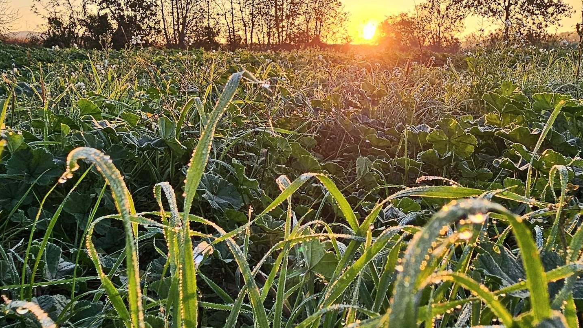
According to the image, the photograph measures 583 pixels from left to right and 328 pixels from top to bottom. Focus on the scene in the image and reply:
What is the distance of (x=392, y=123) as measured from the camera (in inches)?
97.7

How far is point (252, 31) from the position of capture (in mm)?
34853

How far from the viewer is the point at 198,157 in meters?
0.62

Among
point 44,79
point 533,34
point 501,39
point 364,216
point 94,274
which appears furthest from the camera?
point 533,34

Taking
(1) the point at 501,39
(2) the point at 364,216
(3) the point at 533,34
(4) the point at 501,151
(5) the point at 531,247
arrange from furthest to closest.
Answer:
(3) the point at 533,34 > (1) the point at 501,39 > (4) the point at 501,151 > (2) the point at 364,216 > (5) the point at 531,247

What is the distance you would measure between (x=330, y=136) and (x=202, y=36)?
92.0ft

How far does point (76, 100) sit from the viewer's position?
7.71 feet

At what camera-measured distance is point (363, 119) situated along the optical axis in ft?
8.10

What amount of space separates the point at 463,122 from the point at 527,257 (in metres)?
1.80

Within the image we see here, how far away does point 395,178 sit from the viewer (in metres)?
1.82

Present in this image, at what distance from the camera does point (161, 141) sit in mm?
1774

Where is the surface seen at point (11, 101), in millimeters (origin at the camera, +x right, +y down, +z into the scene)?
(-1250, -286, 2347)

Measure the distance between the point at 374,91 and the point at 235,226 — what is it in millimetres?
1710

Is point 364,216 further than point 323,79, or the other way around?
point 323,79

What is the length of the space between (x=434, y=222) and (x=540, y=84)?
11.1ft

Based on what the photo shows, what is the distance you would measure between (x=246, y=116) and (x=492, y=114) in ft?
3.71

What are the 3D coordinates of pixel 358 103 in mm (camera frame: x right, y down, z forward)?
(385, -349, 2802)

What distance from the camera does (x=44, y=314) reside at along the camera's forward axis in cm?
51

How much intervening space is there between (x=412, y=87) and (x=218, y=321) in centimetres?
232

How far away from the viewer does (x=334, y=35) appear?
35458mm

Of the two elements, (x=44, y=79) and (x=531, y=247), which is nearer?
(x=531, y=247)

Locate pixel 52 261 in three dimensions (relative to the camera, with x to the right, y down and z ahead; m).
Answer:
(-0.51, 0.21, 1.12)

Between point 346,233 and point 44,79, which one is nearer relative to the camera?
point 346,233
